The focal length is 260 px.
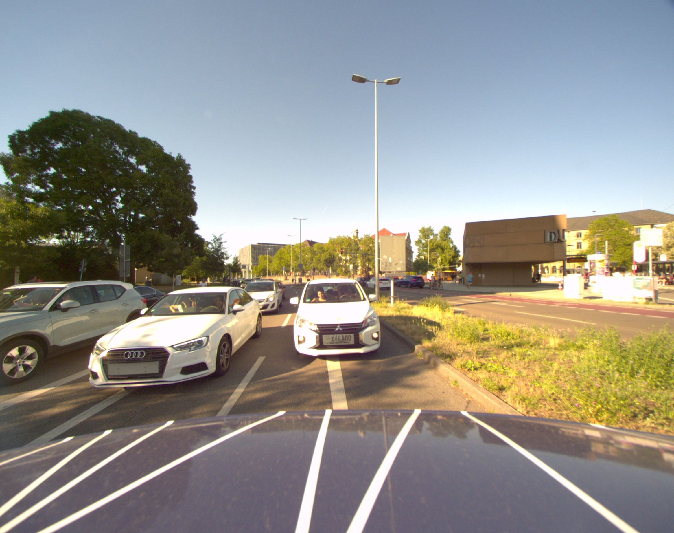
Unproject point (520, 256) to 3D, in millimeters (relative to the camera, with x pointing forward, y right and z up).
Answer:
(29164, 19752, 991)

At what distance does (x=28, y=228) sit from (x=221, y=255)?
2336cm

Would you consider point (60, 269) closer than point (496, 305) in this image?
No

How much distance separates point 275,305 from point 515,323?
900cm

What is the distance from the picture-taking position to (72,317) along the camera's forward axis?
5018 mm

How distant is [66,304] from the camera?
538 cm

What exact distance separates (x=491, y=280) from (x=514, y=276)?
2494 millimetres

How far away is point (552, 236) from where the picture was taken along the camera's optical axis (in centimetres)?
2829

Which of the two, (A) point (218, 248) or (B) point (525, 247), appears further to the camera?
(A) point (218, 248)

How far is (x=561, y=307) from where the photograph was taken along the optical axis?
508 inches

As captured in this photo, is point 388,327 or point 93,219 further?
point 93,219

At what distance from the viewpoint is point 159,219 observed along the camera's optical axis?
90.5 feet

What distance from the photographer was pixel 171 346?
3.55 metres

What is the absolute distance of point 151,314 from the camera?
4.74m

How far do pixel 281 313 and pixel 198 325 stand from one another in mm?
8053

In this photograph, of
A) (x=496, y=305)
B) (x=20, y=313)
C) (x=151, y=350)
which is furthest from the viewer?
(x=496, y=305)

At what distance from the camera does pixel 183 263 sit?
2031 cm

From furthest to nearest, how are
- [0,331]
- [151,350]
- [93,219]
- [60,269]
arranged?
1. [60,269]
2. [93,219]
3. [0,331]
4. [151,350]

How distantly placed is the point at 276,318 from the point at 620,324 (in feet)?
38.7

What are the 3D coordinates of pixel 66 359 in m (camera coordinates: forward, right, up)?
(4.82, -5.20, -1.79)

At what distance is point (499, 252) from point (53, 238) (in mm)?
35342

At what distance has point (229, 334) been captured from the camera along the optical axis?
4.59 metres

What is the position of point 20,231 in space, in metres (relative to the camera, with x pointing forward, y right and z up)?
(8.83, -10.95, 1.19)
